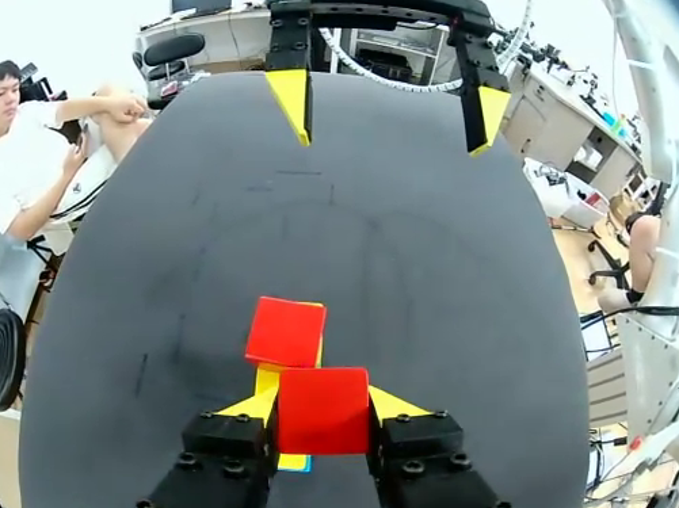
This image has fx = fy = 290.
* **measured depth of point (x=117, y=159) (cm):** 71
* **lens-to-red cube seen at (x=323, y=412) distance (cm):** 9
* **point-to-point distance the red cube seen at (x=323, y=412)–point (x=399, y=266) (cm):** 21
* **estimated depth of point (x=100, y=396) (cm):** 17
* **point (x=399, y=266) depth estimate (cm):** 29
